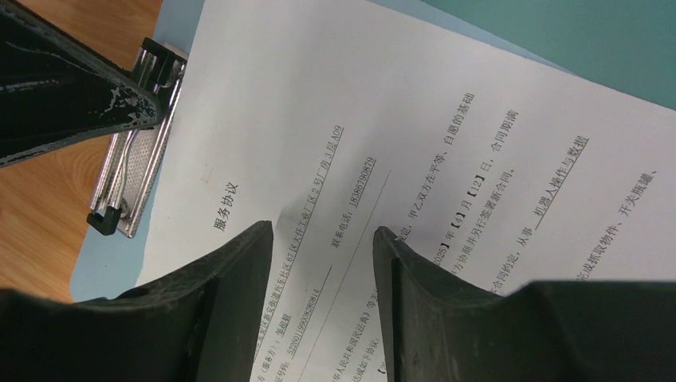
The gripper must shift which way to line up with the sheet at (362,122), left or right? Right
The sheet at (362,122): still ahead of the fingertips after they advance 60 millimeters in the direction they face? No
